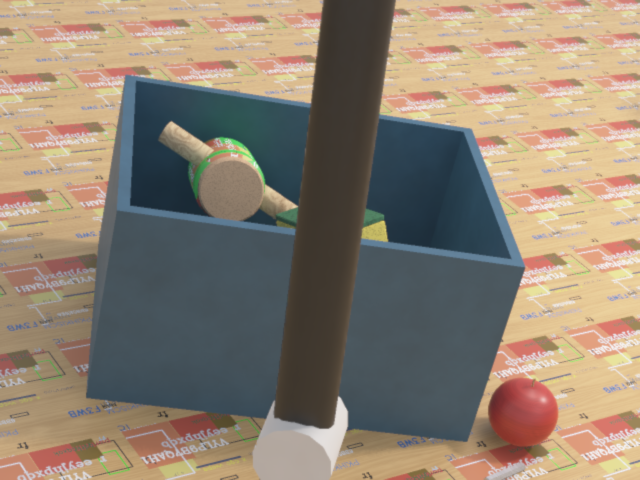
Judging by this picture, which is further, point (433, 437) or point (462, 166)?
point (462, 166)

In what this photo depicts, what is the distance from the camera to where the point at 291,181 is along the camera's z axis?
5.520 ft

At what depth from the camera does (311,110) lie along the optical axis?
101.8 centimetres

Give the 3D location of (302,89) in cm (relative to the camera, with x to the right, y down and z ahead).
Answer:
(-2.7, -22.8, 221.4)

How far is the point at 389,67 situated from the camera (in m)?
2.360

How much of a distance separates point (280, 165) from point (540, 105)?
80.8 cm

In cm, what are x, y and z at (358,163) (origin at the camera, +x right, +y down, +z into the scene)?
(2.7, -5.4, 102.3)

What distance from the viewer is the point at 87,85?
206.9 centimetres

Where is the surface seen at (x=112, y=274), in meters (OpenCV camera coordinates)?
(-0.197, 0.033, 1.388)

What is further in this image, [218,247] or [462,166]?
[462,166]

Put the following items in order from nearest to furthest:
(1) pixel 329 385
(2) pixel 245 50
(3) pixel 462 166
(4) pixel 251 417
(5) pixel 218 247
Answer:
1. (1) pixel 329 385
2. (5) pixel 218 247
3. (4) pixel 251 417
4. (3) pixel 462 166
5. (2) pixel 245 50

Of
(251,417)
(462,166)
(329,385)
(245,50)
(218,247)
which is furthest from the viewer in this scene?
(245,50)

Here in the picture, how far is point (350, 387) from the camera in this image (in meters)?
1.483

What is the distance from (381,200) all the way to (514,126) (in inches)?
24.31

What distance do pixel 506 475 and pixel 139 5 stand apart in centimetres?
117.3

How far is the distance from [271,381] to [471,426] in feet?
0.722

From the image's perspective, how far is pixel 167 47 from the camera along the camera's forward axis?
2241 mm

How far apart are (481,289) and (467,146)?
26.1 cm

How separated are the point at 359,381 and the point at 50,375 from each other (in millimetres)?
314

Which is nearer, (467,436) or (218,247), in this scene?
(218,247)

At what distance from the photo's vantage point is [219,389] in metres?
1.470

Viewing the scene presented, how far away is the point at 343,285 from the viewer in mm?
1073

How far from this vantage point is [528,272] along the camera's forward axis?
73.84 inches
